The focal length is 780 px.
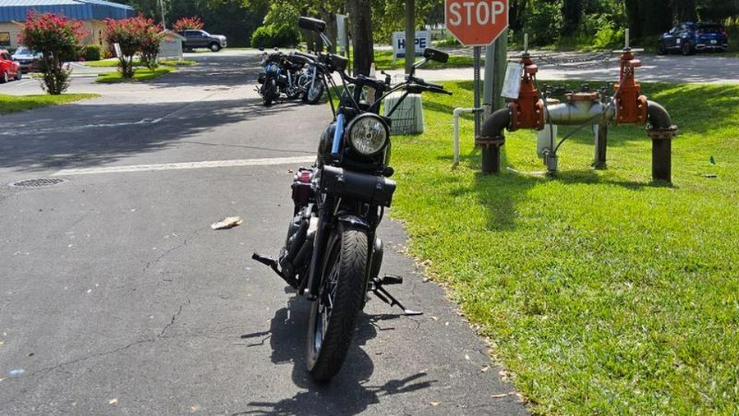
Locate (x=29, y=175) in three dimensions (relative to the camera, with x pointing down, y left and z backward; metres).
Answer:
(-0.42, 4.40, -10.17)

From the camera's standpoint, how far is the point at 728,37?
4059cm

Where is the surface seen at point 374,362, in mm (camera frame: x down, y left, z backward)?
(832, -24, -4242)

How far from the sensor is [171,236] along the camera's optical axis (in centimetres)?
695

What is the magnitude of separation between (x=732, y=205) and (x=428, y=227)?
122 inches

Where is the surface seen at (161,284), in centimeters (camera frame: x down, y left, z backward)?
(55, 149, -561)

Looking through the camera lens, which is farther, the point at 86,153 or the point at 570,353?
the point at 86,153

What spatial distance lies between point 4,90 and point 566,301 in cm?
3067

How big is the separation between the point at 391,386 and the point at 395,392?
0.06m

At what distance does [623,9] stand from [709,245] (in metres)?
53.1

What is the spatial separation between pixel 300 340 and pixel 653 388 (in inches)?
76.7

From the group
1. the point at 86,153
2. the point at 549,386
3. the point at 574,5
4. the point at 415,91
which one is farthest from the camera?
the point at 574,5

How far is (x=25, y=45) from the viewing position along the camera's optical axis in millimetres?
24594

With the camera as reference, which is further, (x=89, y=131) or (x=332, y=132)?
(x=89, y=131)

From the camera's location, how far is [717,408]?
3.41 m

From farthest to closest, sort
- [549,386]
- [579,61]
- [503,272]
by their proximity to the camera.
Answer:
[579,61]
[503,272]
[549,386]

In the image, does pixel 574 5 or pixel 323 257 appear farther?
pixel 574 5

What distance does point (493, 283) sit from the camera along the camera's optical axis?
5.25 m

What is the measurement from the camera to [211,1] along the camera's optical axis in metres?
49.3

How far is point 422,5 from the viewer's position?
3769 centimetres

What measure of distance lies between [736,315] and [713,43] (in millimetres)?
35965

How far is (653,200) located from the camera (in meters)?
7.50

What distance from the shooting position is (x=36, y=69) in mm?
25953
